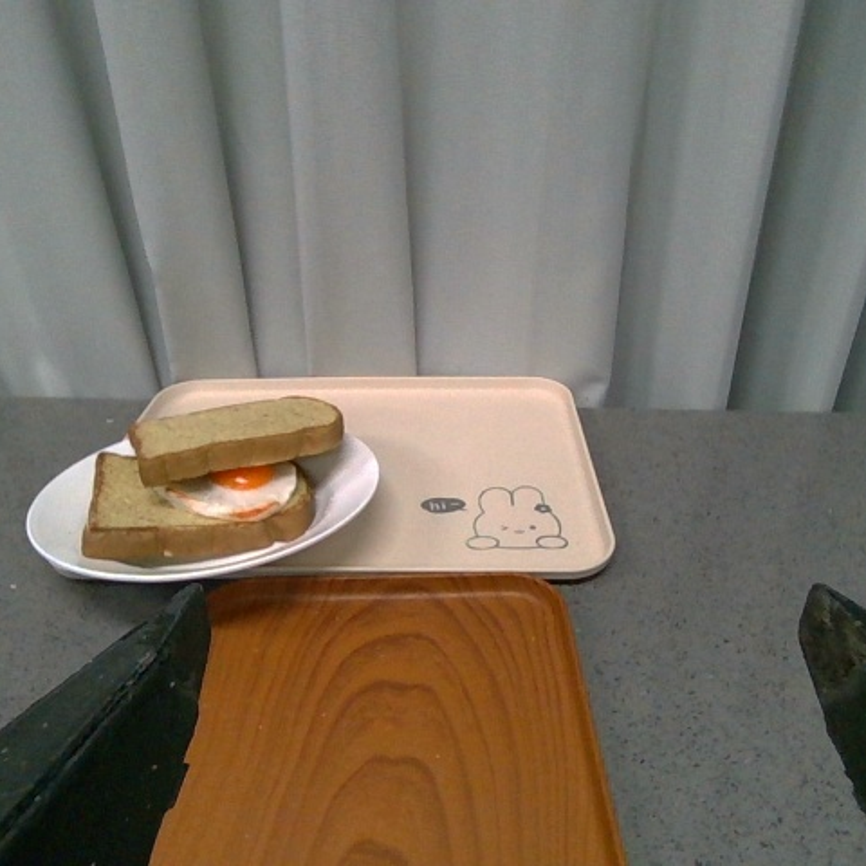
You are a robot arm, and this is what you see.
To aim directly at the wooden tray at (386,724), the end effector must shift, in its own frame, down.
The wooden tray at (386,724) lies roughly 11.6 inches from the fingertips.
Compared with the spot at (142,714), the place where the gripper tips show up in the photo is higher.
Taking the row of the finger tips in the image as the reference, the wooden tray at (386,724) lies below it.
